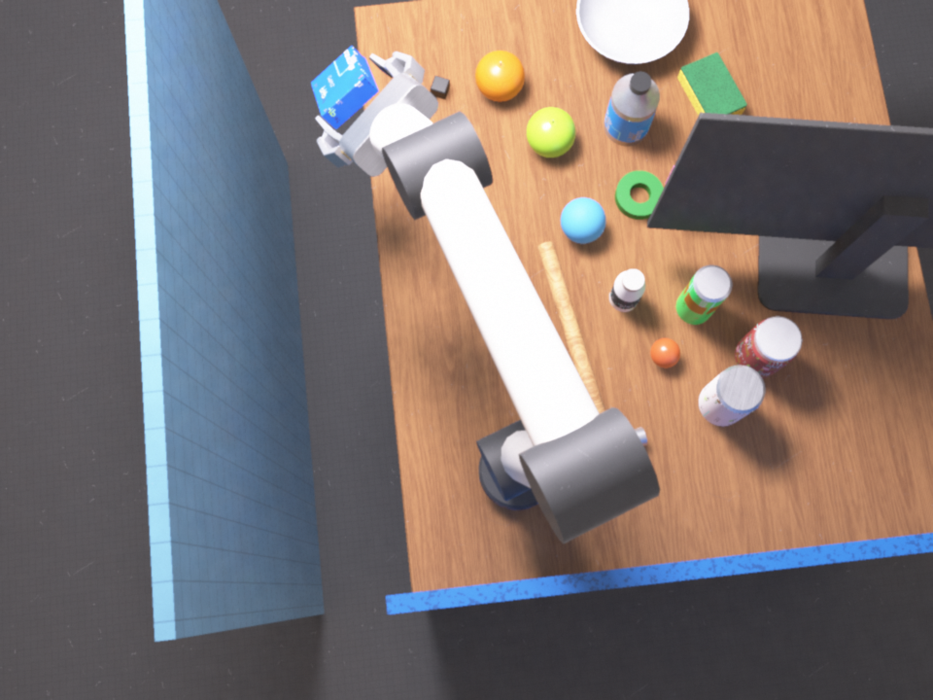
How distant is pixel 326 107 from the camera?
1314 mm

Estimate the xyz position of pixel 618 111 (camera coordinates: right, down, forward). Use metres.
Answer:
(0.220, -0.344, 1.547)

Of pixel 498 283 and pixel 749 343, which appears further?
pixel 749 343

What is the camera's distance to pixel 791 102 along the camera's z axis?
1655 mm

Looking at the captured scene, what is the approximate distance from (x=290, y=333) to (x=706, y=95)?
34.92 inches

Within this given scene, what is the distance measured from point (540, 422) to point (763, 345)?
64.1 cm

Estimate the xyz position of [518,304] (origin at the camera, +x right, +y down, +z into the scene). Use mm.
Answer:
(47, -41, 974)

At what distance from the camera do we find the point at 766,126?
116.7cm

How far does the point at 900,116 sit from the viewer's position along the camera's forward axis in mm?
2303

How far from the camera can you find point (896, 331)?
1.576 metres

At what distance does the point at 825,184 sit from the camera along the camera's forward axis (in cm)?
130.9

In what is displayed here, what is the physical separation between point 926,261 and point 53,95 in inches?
74.44

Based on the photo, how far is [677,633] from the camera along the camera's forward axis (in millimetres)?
2072

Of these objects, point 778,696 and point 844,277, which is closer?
point 844,277

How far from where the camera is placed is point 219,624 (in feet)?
3.998

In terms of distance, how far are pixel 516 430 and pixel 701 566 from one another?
0.282 metres

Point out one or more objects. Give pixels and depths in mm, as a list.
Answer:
- bottle [632, 109]: 1533 mm
- jar [769, 346]: 1451 mm
